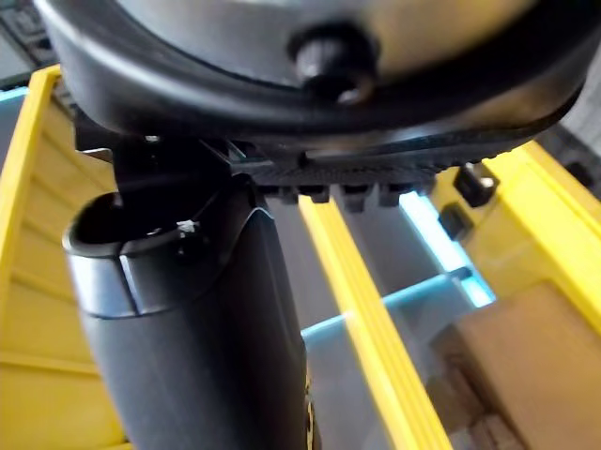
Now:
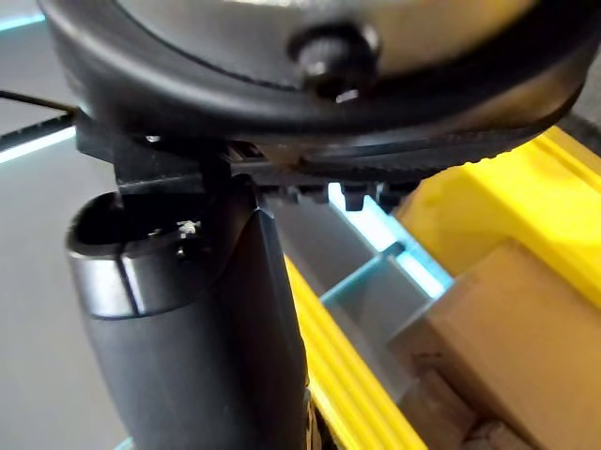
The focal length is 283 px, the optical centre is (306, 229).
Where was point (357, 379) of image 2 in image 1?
[374, 316]
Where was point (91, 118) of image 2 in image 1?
on the gripper
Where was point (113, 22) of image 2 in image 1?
on the gripper
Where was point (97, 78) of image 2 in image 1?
on the gripper
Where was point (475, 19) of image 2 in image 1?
on the gripper
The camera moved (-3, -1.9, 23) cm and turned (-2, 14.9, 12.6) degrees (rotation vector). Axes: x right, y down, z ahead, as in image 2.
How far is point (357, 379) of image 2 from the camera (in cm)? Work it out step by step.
Same point in image 1: (374, 316)
Lens distortion: small
Without the rotation = (374, 316) rotated by (2, -14.9, -12.6) degrees = (315, 294)
Parallax in y = 294 - 379 = -85 px
Pixels from centre = 294 - 229 = 65 px
Depth = (focal length * move down - pixels from centre * move ahead) / parallax = (283 * (-1.9) - 65 * 23) / (-85) = (-537.7 - 1495) / (-85) = -2032.7 / (-85) = 23.9 cm
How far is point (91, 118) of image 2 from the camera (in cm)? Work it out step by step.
Same point in image 1: it moves with the camera, so can't triangulate
Depth by eye: about 6.0 cm
